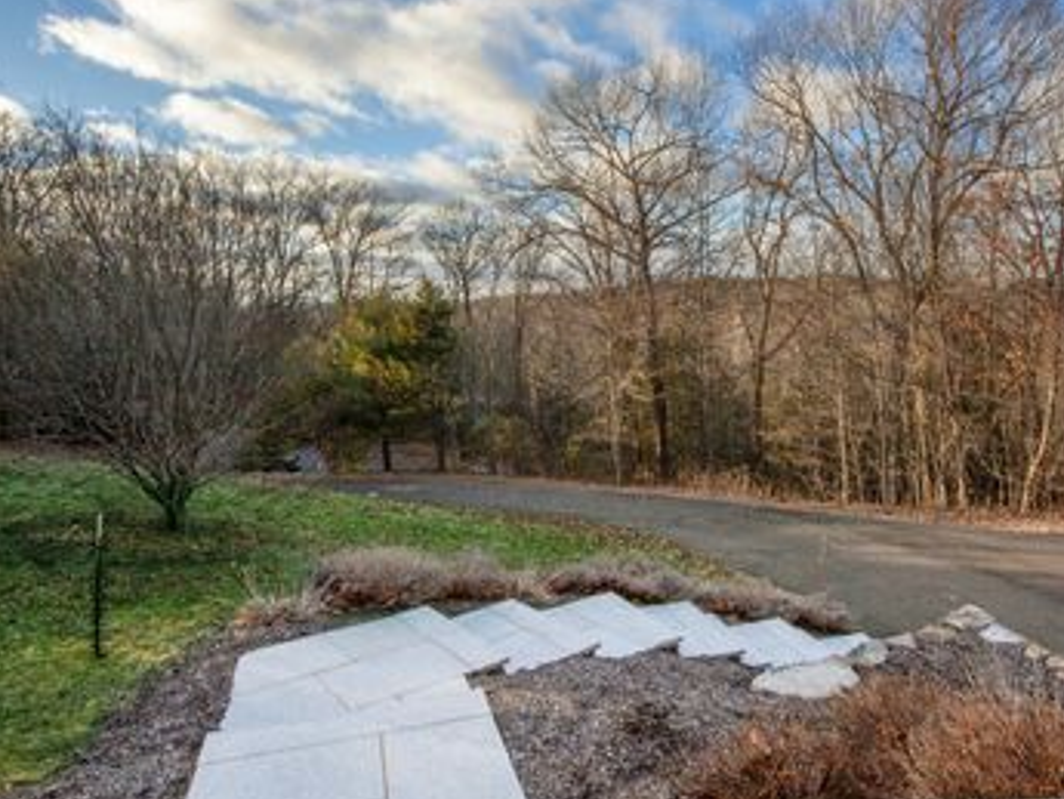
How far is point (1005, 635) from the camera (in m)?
5.879
